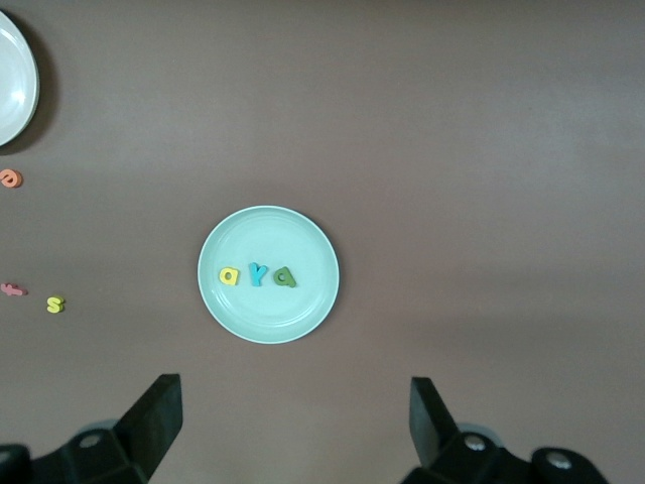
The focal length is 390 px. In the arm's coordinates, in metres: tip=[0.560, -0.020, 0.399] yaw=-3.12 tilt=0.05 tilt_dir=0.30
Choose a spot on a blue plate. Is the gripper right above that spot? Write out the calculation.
Blue plate: at (267, 267)
Going straight down, the gripper lands at: (327, 251)
Gap right in the picture ≈ -0.087 m
Gap up in the picture ≈ -0.026 m
Picture right, in the arm's axes = (cos(yaw), sin(yaw)) = (cos(-3.12), sin(-3.12)) = (-1.000, -0.022)
Picture up, in the arm's axes = (-sin(yaw), cos(yaw)) = (0.022, -1.000)
Move = gap right × picture right + gap up × picture up = -0.087 × (-1.000, -0.022) + (-0.026) × (0.022, -1.000) = (0.086, 0.028) m
Target = tip + move = (0.560, -0.020) + (0.086, 0.028) = (0.646, 0.008) m
Length of the move = √(0.086² + 0.028²) = 0.090 m
Lined up (within 0.02 m)? 0.090 ≥ 0.02, so no
